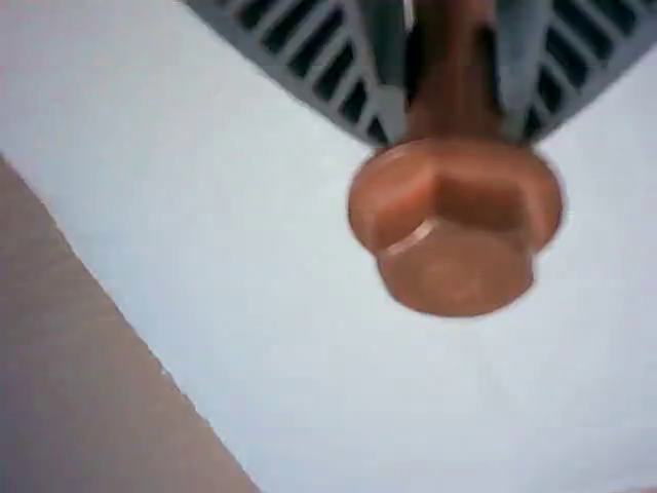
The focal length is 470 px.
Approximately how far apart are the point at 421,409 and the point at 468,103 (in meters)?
0.204

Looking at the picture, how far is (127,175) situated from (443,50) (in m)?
0.200

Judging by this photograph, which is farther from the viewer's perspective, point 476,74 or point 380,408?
point 380,408

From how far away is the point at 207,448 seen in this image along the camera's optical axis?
206 mm

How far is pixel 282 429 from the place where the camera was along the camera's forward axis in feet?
0.717

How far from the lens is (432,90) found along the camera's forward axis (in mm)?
79

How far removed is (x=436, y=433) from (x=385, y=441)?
3.0cm

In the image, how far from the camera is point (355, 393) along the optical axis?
0.237m

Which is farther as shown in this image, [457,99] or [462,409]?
[462,409]

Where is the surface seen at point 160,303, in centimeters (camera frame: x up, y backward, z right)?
(-3.0, -22.7, -7.6)

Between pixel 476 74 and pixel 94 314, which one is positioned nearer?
pixel 476 74

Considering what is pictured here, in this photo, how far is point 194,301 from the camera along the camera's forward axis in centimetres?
23.2

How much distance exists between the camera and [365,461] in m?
0.224

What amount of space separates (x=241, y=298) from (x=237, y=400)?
0.050m

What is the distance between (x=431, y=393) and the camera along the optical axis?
0.820ft

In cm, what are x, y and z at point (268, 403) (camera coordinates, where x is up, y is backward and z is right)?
(-7.7, -22.2, -2.3)

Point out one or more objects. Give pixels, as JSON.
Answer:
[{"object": "copper bolt", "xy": [451, 226]}]

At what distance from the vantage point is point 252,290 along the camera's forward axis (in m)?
0.244
